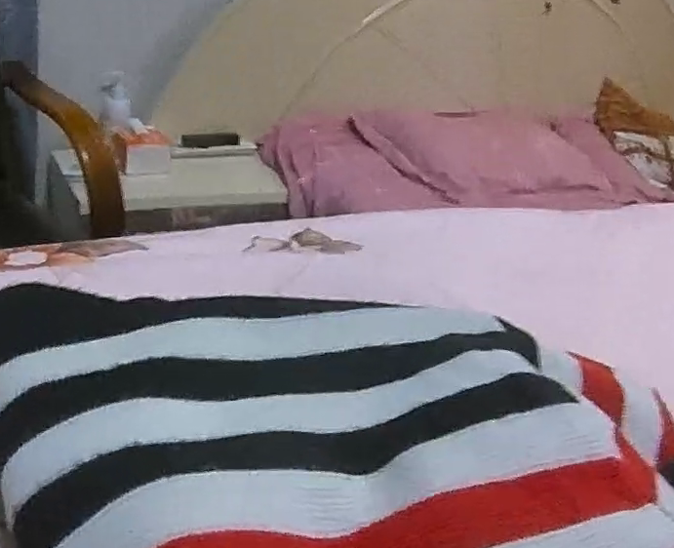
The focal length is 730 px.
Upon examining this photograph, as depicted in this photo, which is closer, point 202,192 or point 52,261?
point 52,261

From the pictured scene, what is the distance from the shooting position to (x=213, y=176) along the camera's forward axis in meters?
1.43

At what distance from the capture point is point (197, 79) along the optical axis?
149.8 centimetres

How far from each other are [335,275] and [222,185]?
1.08 m

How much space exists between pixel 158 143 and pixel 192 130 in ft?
0.56

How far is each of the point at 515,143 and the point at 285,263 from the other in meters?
1.53

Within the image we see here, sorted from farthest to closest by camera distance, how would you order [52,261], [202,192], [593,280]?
1. [202,192]
2. [593,280]
3. [52,261]

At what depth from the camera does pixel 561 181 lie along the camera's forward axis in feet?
5.63

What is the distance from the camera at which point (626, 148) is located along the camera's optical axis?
2.02m

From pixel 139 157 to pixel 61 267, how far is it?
3.655 ft

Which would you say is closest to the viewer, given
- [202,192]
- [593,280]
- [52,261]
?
[52,261]

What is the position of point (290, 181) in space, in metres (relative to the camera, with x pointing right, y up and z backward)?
(-0.088, 0.183, -1.457)

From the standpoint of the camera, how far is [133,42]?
1441mm

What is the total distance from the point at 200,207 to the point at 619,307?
3.333ft

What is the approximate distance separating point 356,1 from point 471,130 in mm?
407

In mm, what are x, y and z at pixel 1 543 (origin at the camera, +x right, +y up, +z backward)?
(-91, -72, -175)

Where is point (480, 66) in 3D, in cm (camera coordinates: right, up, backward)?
(37.9, 54.0, -182.4)

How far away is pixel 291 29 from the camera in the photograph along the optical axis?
1.54 m

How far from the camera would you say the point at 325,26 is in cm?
157.5

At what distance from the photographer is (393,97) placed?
68.39 inches

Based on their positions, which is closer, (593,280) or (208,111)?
(593,280)

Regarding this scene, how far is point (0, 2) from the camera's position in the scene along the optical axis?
1103 millimetres

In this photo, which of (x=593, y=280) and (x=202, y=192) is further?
(x=202, y=192)
